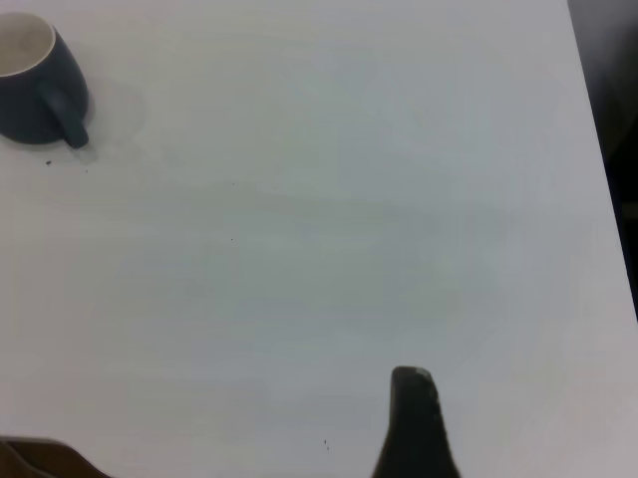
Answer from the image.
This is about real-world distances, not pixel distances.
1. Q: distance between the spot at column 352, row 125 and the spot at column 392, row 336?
8.5in
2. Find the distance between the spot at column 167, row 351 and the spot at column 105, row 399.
2.2in
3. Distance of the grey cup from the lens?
19.6in
